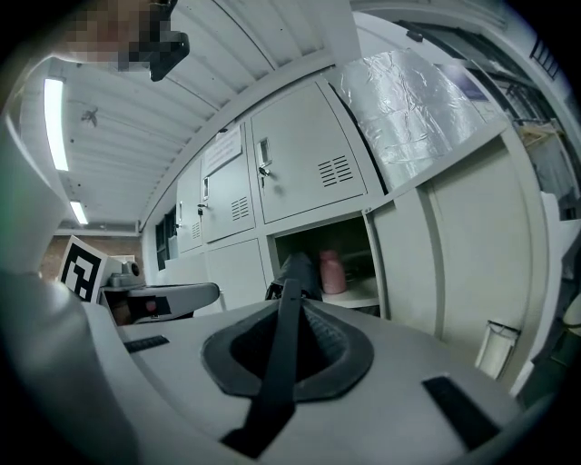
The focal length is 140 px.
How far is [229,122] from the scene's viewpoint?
1098 millimetres

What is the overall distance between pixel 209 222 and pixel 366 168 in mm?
523

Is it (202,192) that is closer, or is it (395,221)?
(395,221)

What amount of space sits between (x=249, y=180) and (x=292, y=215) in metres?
0.190

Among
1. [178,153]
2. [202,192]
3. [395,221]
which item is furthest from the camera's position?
[178,153]

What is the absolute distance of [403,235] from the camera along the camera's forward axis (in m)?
0.159

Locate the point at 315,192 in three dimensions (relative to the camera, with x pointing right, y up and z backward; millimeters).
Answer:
(52, 89, -304)

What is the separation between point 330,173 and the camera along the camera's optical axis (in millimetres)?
289

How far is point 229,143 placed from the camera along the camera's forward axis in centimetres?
44.7

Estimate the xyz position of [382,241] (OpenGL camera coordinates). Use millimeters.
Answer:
(170, -17, -232)

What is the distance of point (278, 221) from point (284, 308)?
0.271 m

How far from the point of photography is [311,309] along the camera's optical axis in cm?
8.4

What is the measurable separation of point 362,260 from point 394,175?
39.9 centimetres

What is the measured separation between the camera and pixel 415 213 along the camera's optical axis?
12.7 cm

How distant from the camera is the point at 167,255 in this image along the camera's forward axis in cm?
248.6

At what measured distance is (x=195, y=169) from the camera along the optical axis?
0.557m

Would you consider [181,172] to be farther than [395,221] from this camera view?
Yes
